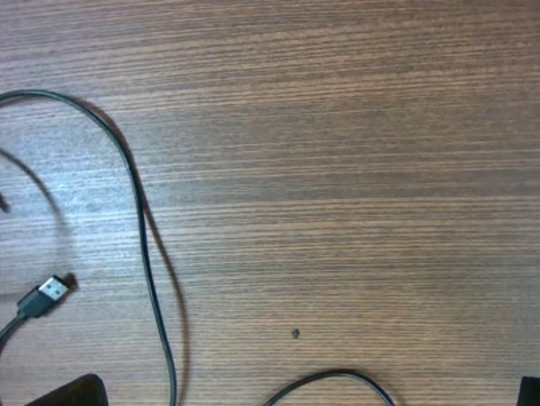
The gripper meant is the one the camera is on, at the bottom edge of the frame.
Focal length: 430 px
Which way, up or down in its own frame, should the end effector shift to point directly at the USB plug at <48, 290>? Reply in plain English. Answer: Move down.
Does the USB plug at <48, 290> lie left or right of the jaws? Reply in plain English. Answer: Going by the photo, left.
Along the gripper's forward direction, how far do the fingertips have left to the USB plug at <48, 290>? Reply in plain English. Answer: 148 mm from the fingertips.
